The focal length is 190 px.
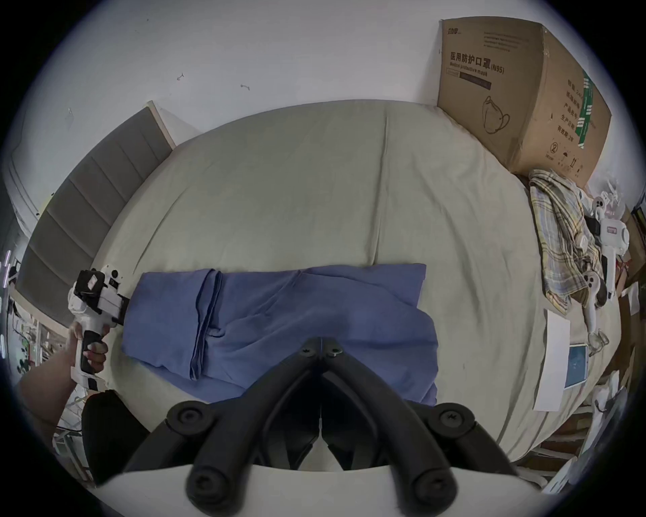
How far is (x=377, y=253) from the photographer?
0.239m

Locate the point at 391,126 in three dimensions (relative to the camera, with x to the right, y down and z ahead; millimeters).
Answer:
(204, -397, 458)

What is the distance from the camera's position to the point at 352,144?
401 millimetres

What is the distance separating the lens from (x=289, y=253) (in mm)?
256

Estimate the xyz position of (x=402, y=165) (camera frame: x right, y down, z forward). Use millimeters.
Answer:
(162, -190, 338)

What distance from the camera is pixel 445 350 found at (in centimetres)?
16.5

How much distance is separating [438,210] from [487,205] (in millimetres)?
125

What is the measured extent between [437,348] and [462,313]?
0.054m

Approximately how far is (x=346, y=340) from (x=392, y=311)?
0.195 feet

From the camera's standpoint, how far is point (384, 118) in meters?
0.501

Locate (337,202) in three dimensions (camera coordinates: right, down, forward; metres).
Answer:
(0.024, -0.090, 0.297)

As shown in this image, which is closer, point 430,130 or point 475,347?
point 475,347

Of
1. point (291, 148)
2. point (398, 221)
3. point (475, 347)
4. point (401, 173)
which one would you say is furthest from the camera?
point (291, 148)

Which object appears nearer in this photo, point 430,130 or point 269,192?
point 269,192

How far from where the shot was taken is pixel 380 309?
19.6cm

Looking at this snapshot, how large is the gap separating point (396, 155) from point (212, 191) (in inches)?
16.57

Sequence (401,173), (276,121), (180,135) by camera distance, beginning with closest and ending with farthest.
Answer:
(401,173), (276,121), (180,135)

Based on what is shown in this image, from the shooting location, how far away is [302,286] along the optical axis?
221 mm

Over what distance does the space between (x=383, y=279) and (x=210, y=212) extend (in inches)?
13.48

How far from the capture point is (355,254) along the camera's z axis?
24.2 centimetres

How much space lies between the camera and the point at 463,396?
0.435 feet

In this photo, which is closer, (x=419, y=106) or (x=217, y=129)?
(x=419, y=106)

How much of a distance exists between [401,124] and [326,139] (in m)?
0.257
